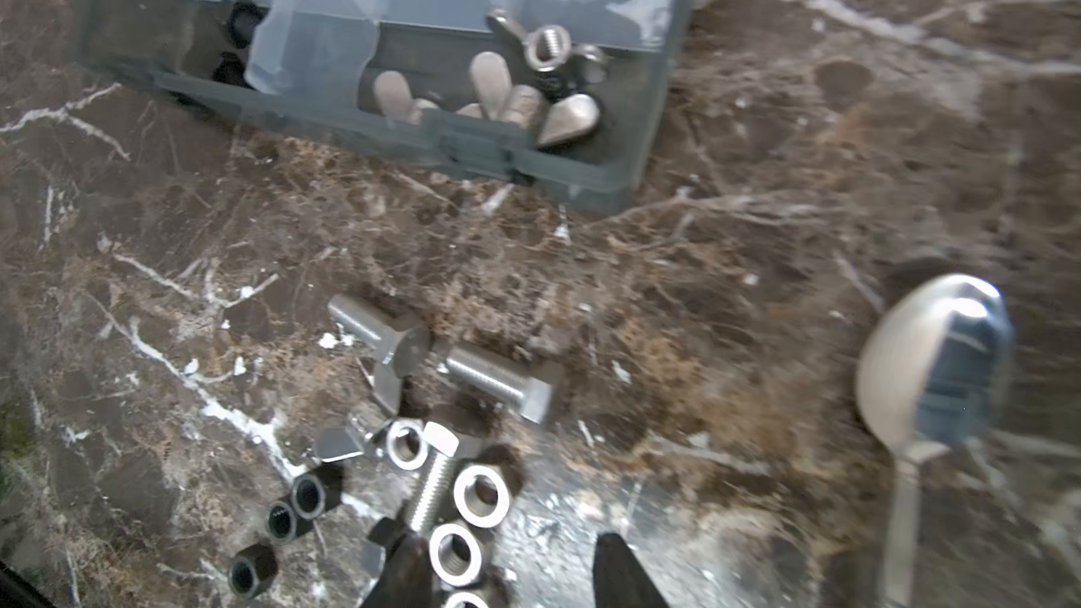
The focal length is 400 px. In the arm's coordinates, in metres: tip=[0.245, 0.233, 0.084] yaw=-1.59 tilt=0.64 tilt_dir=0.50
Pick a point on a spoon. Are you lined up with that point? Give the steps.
Spoon: pixel (935, 360)
Spot straight below the gripper: (572, 473)
Gap right in the picture ≈ 0.109 m
Gap up in the picture ≈ 0.042 m
Picture right, in the arm's axes = (cos(yaw), sin(yaw)) = (cos(-1.59), sin(-1.59)) = (-0.019, -1.000)
Picture up, in the arm's axes = (-sin(yaw), cos(yaw)) = (1.000, -0.019)
Move = gap right * picture right + gap up * picture up = 0.109 * (-0.019, -1.000) + 0.042 * (1.000, -0.019) = (0.040, -0.110) m
Goal = tip + move = (0.245, 0.233) + (0.040, -0.110) = (0.285, 0.123) m
Length of the move = sqrt(0.040^2 + (-0.110)^2) = 0.117 m
Lined up (within 0.02 m)? 0.117 >= 0.02, so no
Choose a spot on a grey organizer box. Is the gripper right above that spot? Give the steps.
Grey organizer box: pixel (152, 40)
Spot straight below the gripper: (572, 473)
Gap right in the picture ≈ -0.237 m
Gap up in the picture ≈ 0.219 m
Picture right, in the arm's axes = (cos(yaw), sin(yaw)) = (cos(-1.59), sin(-1.59)) = (-0.019, -1.000)
Picture up, in the arm's axes = (-sin(yaw), cos(yaw)) = (1.000, -0.019)
Move = gap right * picture right + gap up * picture up = -0.237 * (-0.019, -1.000) + 0.219 * (1.000, -0.019) = (0.224, 0.233) m
Goal = tip + move = (0.245, 0.233) + (0.224, 0.233) = (0.469, 0.466) m
Length of the move = sqrt(0.224^2 + 0.233^2) = 0.323 m
Lined up (within 0.02 m)? 0.323 >= 0.02, so no
